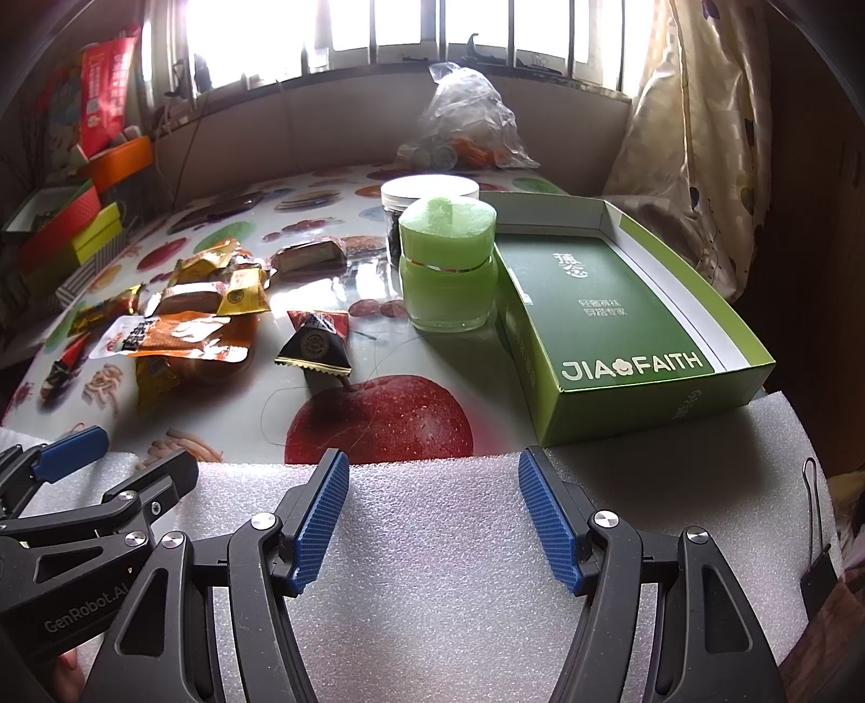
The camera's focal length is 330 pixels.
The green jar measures 50 mm across.
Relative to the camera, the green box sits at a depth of 178 mm.
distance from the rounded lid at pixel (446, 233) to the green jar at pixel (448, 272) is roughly 20 mm
